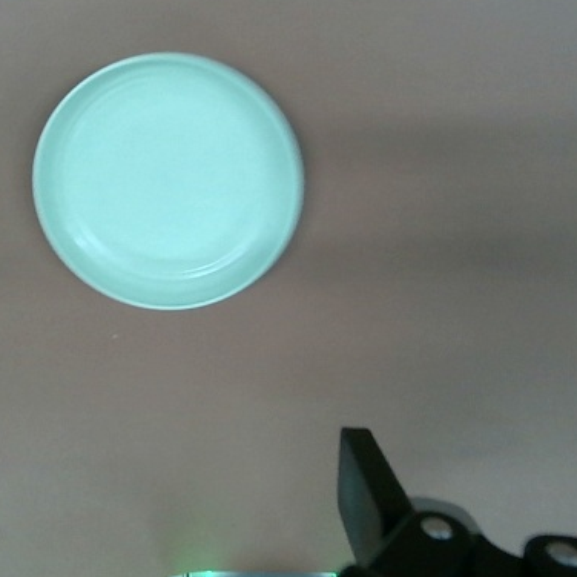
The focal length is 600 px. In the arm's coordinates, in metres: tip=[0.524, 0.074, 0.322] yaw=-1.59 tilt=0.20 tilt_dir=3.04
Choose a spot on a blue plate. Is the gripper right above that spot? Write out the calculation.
Blue plate: at (169, 177)
Where the gripper would land: (197, 178)
Offset right in the picture: about -0.021 m
Offset up in the picture: about 0.001 m
Picture right, in the arm's axes = (cos(yaw), sin(yaw)) = (cos(-1.59), sin(-1.59)) = (-0.019, -1.000)
Picture up, in the arm's axes = (-sin(yaw), cos(yaw)) = (1.000, -0.019)
Move = offset right * picture right + offset up * picture up = -0.021 * (-0.019, -1.000) + 0.001 * (1.000, -0.019) = (0.001, 0.021) m
Goal = tip + move = (0.524, 0.074) + (0.001, 0.021) = (0.525, 0.095) m
Distance to move = sqrt(0.001^2 + 0.021^2) = 0.021 m
Lined up (within 0.02 m)? 0.021 >= 0.02, so no
